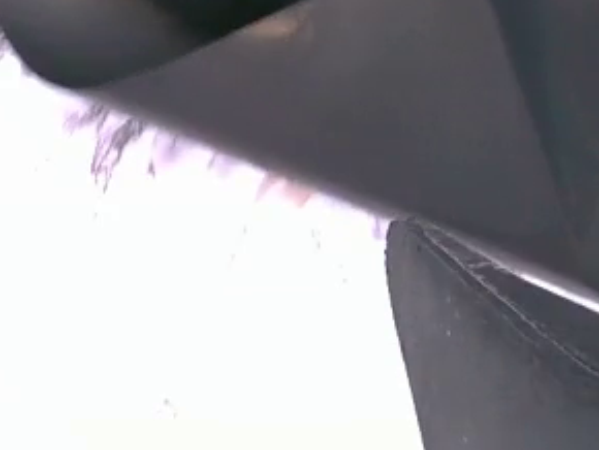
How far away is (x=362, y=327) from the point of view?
1.311 ft

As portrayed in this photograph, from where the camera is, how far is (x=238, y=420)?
391 millimetres

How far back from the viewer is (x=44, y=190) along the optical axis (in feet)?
1.160

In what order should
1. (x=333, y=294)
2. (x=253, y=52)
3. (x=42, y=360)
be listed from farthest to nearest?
1. (x=333, y=294)
2. (x=42, y=360)
3. (x=253, y=52)

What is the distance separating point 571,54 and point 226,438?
22.9 centimetres

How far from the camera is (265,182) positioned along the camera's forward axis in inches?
14.89

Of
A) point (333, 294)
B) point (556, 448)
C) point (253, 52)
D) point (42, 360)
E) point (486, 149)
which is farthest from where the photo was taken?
point (333, 294)

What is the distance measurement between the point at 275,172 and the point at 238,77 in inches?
2.03

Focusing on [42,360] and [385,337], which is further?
[385,337]

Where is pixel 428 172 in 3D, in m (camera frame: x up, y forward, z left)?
(0.022, 0.332, -0.051)

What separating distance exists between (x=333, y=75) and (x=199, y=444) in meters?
0.189

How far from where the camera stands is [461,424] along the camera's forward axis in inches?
4.67

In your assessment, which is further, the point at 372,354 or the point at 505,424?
the point at 372,354

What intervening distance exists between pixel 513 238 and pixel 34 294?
8.26 inches

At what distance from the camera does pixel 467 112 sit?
12.83 inches

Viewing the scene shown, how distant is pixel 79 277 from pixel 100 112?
0.076 meters

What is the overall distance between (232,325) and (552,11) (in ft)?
0.639

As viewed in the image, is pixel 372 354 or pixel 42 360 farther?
pixel 372 354

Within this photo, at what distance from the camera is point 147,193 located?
365mm

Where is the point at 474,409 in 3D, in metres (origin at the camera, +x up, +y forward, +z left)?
(-0.024, 0.113, -0.022)

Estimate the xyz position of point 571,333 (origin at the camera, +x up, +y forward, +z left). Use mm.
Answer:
(-12, 97, -30)

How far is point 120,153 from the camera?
36.0 centimetres

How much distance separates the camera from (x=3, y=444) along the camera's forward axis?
365 millimetres
